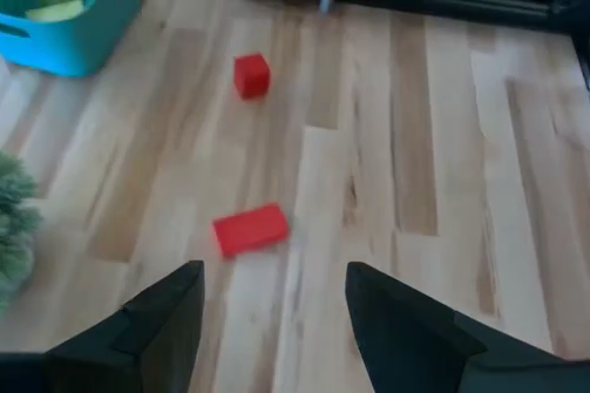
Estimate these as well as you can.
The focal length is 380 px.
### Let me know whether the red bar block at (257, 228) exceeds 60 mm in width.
No

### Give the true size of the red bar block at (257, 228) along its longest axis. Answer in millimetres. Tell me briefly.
About 62 mm, I think.

